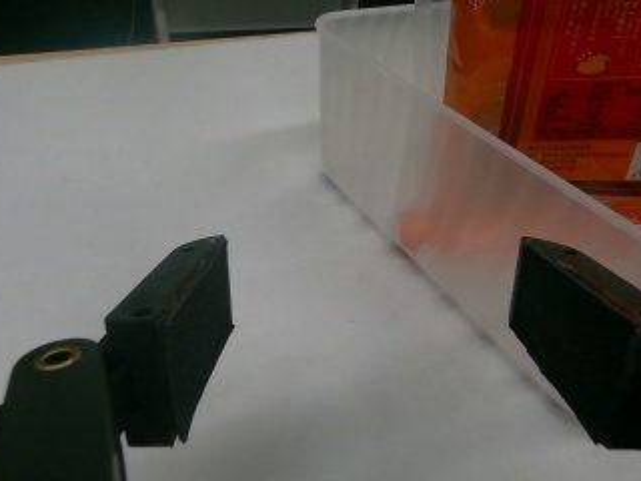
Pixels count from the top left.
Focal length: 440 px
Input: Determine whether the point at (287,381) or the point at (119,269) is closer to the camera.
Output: the point at (287,381)
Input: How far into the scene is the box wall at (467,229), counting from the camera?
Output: 186 millimetres
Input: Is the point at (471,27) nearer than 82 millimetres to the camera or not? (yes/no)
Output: no
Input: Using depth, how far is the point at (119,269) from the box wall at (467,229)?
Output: 165 millimetres
